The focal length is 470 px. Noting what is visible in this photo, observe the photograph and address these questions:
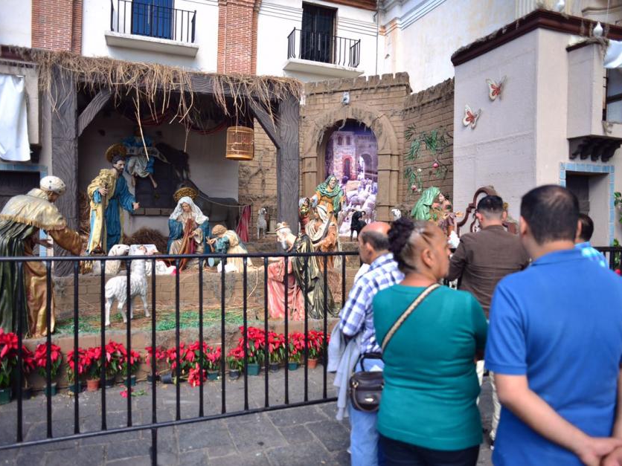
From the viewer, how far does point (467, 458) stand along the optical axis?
172cm

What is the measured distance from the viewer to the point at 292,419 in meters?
3.78

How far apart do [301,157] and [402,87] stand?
3.65m

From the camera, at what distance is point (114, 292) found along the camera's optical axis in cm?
563

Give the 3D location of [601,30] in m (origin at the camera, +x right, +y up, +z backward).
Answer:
(4.81, 3.35, -7.70)

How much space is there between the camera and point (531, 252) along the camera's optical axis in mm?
1538

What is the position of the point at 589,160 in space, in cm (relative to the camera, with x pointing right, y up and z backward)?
(498, 130, -832)

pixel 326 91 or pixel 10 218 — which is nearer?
pixel 10 218

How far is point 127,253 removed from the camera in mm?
7273

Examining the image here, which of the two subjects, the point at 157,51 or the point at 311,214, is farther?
the point at 157,51

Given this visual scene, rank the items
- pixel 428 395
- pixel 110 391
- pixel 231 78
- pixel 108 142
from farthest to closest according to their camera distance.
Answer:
pixel 108 142
pixel 231 78
pixel 110 391
pixel 428 395

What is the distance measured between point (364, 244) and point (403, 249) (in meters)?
0.58

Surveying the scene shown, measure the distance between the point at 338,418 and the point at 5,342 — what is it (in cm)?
330

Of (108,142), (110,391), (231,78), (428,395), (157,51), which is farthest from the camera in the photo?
(157,51)

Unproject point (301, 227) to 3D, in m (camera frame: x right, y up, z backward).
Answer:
(-0.18, 0.10, -9.06)

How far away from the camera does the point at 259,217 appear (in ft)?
45.1

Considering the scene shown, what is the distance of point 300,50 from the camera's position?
639 inches

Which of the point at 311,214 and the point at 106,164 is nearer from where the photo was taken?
the point at 311,214

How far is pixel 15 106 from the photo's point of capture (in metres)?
7.28

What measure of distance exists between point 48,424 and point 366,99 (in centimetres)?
1280

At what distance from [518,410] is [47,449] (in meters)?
3.23

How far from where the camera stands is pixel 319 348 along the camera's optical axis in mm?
5378

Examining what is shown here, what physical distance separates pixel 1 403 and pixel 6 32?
12390mm
